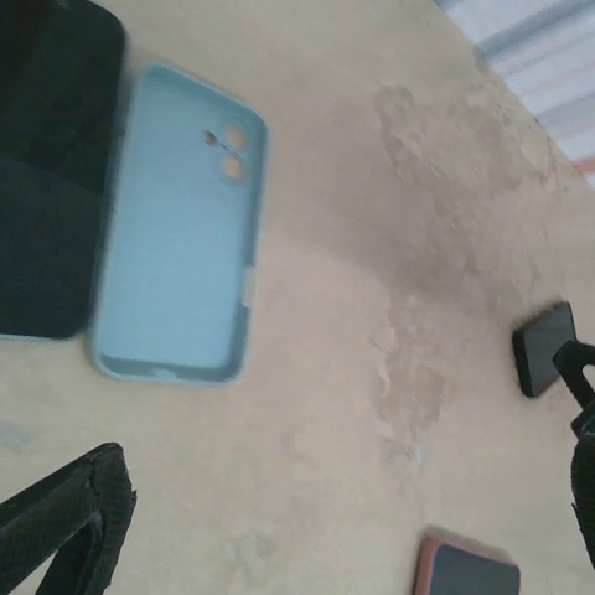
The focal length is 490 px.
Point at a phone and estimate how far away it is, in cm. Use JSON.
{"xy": [538, 340], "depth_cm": 50.1}
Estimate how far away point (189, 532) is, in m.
0.226
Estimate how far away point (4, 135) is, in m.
0.182
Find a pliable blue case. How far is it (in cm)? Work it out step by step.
Position in the image: (177, 275)
Edge pixels: (163, 380), (204, 83)
Size in pixels = sqrt((204 - 163)^2 + (380 - 83)^2) = 300 px
Real size ≈ 15.2 cm
Distance = focal length * real size / size in pixels = 490 * 15.2 / 300 = 24.8 cm
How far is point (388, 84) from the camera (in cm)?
37.7
